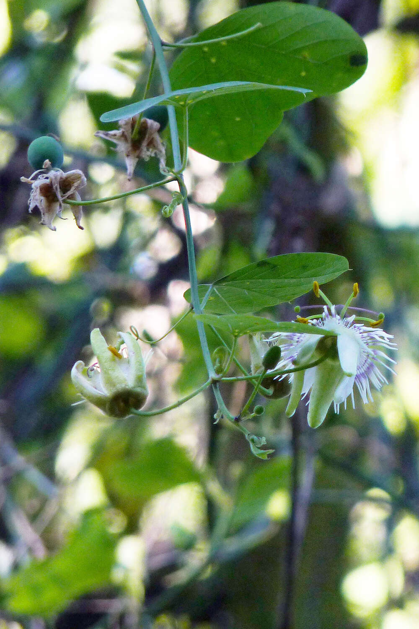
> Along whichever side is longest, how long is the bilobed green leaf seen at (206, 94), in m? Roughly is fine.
0.07
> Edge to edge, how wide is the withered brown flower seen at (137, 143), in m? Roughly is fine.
0.02
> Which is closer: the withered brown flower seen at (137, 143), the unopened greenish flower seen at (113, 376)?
unopened greenish flower
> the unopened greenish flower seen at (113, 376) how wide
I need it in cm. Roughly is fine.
3
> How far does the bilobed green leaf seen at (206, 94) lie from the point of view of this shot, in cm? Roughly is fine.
29
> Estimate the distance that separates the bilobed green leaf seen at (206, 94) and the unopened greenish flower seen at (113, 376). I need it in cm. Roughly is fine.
9
